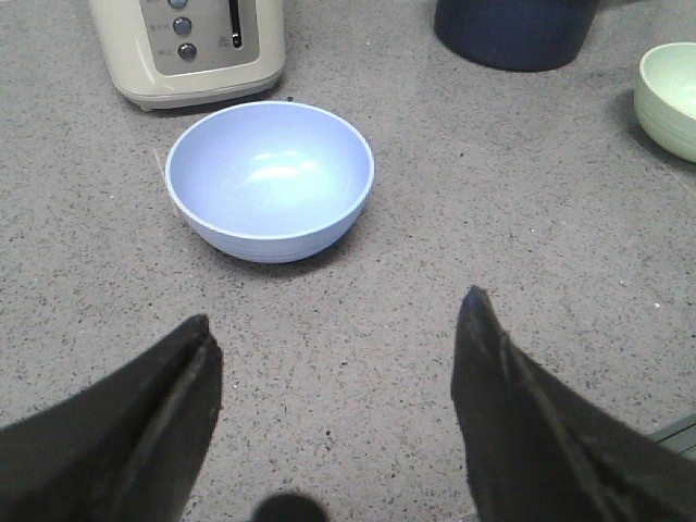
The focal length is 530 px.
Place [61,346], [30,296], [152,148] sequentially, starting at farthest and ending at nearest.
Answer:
1. [152,148]
2. [30,296]
3. [61,346]

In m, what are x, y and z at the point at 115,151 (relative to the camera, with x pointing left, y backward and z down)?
(0.188, -0.433, -0.069)

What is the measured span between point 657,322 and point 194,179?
319 mm

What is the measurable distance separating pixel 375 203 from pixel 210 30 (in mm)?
185

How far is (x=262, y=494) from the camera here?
268mm

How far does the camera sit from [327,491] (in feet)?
0.886

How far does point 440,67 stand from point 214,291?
332 mm

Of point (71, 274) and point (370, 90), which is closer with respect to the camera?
point (71, 274)

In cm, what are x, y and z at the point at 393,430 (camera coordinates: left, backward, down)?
(-2.4, -29.2, 10.5)

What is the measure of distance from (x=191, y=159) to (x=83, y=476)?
0.322 m

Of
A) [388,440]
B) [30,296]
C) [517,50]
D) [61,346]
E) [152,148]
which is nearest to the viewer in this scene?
[388,440]

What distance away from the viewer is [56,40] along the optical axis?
540mm

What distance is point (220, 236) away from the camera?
12.29 inches

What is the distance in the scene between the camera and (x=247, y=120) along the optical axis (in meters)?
0.391

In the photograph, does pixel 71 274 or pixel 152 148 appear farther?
pixel 152 148

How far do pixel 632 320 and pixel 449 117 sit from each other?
9.05 inches

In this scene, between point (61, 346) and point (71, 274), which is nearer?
point (61, 346)

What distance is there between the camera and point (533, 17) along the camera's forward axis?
19.30 inches

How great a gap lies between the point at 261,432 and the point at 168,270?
13.1cm

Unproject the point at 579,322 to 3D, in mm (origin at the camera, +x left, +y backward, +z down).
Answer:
(-147, -343, 55)

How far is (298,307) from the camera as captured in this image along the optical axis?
0.342 m

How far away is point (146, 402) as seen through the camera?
7.9 cm

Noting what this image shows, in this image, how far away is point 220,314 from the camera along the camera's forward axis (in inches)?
13.21
